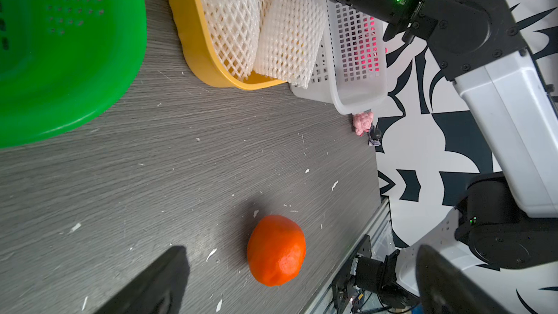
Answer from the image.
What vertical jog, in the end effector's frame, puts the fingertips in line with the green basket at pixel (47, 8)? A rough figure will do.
8 cm up.

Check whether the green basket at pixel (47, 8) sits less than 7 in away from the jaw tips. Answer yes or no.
No.

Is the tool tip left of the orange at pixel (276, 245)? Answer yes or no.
No.

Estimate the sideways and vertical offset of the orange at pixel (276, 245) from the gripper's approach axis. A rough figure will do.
2 cm left and 16 cm down.

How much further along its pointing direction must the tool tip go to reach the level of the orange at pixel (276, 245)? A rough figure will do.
13 cm.

